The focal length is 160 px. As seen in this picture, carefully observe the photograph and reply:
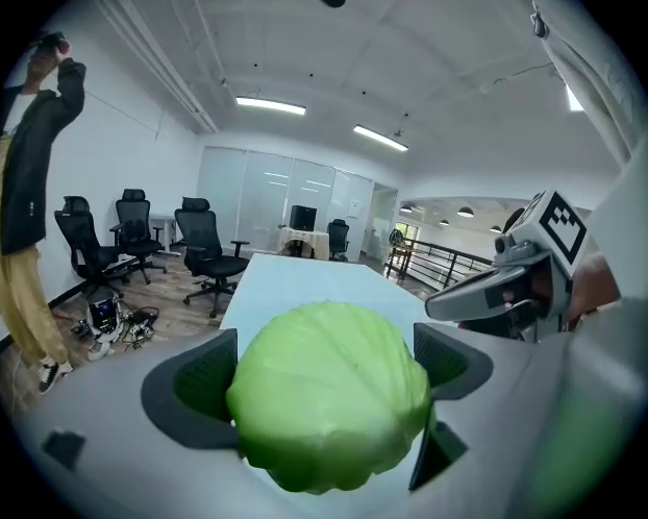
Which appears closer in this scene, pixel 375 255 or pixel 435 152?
pixel 435 152

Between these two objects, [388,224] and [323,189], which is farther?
[388,224]

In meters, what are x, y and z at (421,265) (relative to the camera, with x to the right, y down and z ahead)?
(2.629, 0.169, 3.853)

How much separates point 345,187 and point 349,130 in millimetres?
1506

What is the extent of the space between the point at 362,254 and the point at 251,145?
4.628 metres

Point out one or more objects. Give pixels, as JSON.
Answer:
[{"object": "round green cabbage", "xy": [330, 394]}]

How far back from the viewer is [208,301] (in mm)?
1468

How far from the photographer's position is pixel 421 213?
192.51 inches

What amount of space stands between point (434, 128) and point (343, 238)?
3.457 meters

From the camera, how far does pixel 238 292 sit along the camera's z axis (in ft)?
1.593

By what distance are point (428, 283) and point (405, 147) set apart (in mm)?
3113

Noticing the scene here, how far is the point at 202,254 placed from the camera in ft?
4.655

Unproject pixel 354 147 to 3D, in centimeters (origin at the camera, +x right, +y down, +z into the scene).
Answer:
(79.3, -288.0, 346.8)

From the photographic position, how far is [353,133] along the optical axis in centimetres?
333.1

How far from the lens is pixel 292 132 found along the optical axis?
3017 mm

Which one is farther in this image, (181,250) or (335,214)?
(335,214)

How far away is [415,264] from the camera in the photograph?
397.0cm

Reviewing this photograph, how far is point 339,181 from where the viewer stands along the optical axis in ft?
12.166
